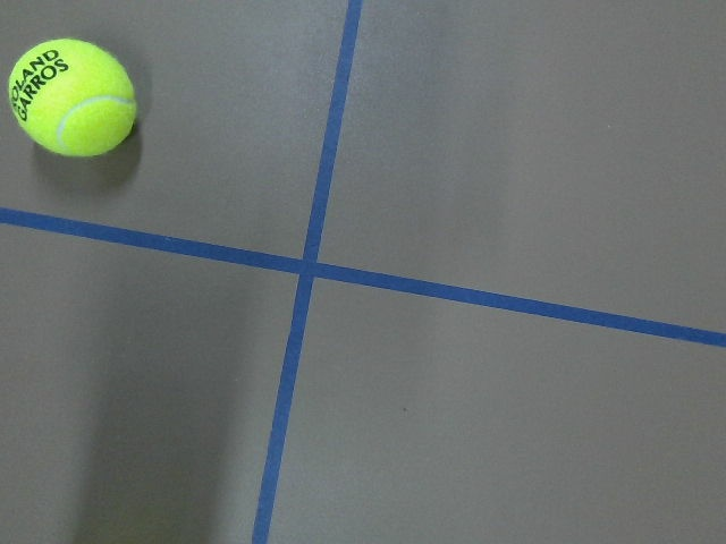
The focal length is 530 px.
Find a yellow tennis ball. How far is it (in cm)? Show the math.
Position in the image: (72, 91)
Opposite edges: (72, 39), (72, 155)
Size in the image = 155 - 39 = 116 px
Physical size ≈ 6.6 cm
Distance = focal length · physical size / size in the image = 530 · 6.6 / 116 = 30.2 cm
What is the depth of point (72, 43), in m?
0.300
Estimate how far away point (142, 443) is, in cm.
33.8
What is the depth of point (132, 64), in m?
0.358
